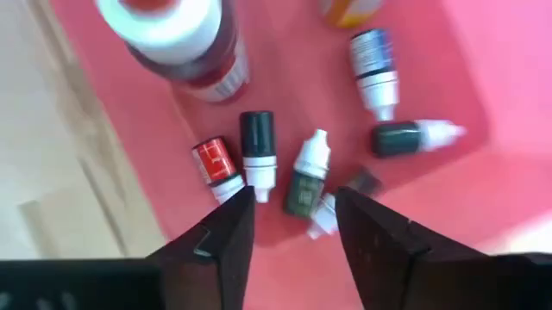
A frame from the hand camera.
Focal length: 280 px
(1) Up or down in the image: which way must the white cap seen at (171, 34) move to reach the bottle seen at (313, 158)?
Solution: Down.
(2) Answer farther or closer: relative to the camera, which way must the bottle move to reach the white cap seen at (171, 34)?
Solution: Closer.
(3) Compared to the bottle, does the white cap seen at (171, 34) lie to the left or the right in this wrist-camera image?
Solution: Left.
